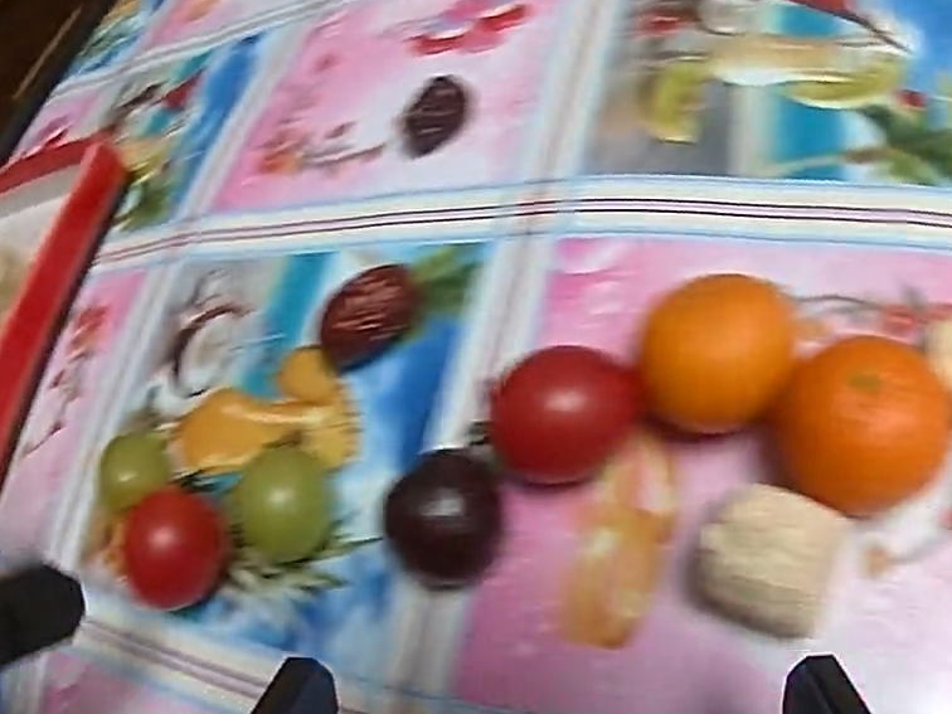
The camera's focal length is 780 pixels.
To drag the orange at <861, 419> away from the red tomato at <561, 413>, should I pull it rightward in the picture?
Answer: yes
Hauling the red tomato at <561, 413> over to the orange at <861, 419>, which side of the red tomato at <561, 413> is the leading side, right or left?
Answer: right
